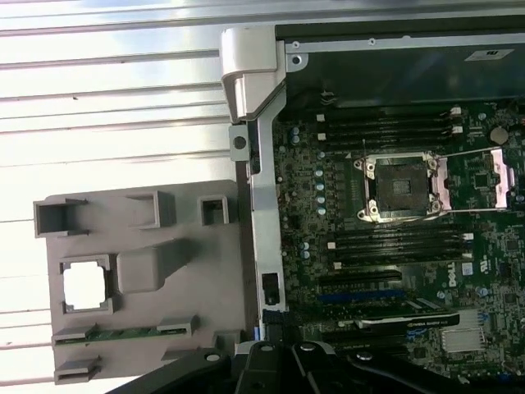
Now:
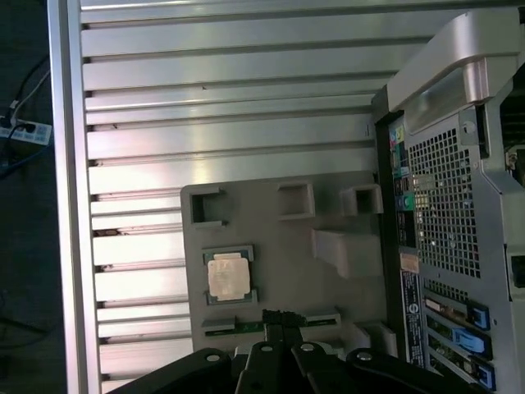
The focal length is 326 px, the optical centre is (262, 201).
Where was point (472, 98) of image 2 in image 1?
[240, 113]
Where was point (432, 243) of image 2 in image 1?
hidden
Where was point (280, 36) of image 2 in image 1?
[148, 46]
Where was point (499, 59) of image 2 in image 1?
[258, 75]
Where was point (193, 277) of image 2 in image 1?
[53, 286]
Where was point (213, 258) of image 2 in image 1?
[70, 266]
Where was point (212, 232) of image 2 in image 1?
[73, 241]
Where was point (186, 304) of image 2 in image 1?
[50, 312]
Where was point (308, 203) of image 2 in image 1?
[156, 213]
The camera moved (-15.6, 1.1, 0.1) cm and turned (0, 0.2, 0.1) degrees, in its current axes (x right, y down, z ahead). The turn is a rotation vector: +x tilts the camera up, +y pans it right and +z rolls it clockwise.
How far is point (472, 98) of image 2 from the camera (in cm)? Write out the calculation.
In image 1: (240, 113)
Lens distortion: small
With the camera's turn undone = (240, 113) rotated by (0, -0.2, -0.1) degrees = (239, 113)
Disparity in x = 239 − 472 = -233 px
Pixels from centre = 239 − 262 = -23 px
Depth = (focal length × move right − pixels from centre × move ahead) ÷ disparity = (326 × (-15.6) − (-23) × 0.1) ÷ (-233) = (-5085.6 − (-2.3)) ÷ (-233) = -5083.3 ÷ (-233) = 21.8 cm
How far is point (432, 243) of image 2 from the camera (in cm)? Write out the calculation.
In image 1: hidden, so can't triangulate
Estimated depth ≈ 28.5 cm
